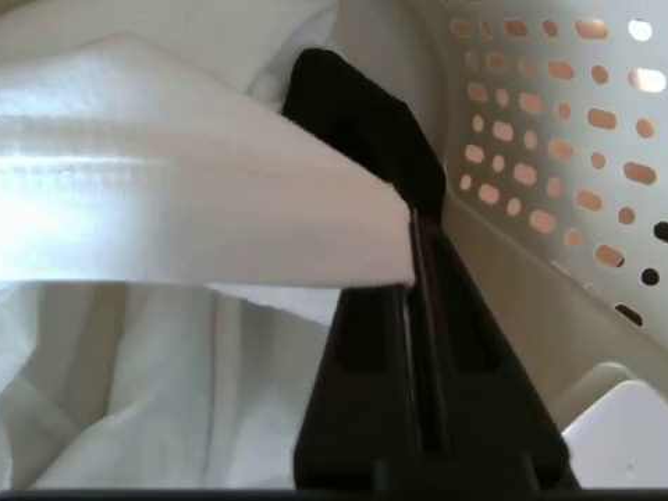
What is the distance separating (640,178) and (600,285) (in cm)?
8.8

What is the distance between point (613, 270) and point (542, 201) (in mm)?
86

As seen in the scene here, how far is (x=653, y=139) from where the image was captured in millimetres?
282

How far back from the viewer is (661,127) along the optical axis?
0.895ft

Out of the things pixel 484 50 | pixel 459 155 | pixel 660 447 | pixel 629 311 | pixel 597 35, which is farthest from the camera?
pixel 660 447

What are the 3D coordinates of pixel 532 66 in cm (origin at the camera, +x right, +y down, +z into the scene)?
(15.4, -14.3, 33.8)

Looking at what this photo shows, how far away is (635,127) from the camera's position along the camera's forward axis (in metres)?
0.289

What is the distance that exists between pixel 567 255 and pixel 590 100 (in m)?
0.125

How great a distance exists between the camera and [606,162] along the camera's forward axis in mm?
321

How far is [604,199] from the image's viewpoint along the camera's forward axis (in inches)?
13.10

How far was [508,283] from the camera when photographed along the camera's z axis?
1.306ft

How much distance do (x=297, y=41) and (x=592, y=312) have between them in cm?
33.2

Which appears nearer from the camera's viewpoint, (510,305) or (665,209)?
(665,209)

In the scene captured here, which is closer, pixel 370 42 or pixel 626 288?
pixel 626 288

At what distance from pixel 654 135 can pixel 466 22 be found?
0.173m

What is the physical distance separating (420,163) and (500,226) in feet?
0.324

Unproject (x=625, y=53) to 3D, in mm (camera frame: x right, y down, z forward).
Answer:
(180, -122, 264)

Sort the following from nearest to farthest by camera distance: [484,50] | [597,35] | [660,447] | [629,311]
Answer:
[597,35], [629,311], [484,50], [660,447]

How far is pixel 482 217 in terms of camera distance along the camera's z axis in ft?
1.462

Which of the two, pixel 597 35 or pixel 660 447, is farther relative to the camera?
pixel 660 447

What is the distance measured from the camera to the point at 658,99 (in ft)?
0.868

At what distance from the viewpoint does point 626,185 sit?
1.029 feet

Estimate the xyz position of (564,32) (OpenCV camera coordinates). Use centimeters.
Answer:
(15.5, -14.7, 29.2)
